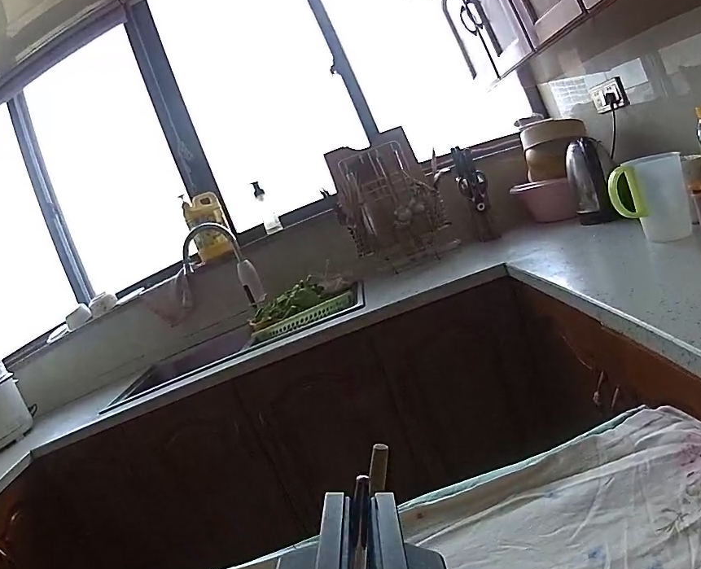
Q: what is distance of point (x=253, y=297) to the camera
Use a full sentence.
A: The z-distance from the camera to point (x=253, y=297) is 1.57 meters.
Q: Find the distance between point (x=174, y=12) and the camera. Use a full sentence.
A: From the viewpoint of this photo, point (x=174, y=12) is 1.78 meters away.
Q: please estimate depth for point (x=341, y=211)
Use a full sentence.
A: Relative to the camera, point (x=341, y=211) sits at a depth of 1.52 meters.
Q: Check whether the distance from the camera to point (x=18, y=81) is below 0.8 meters.
A: No
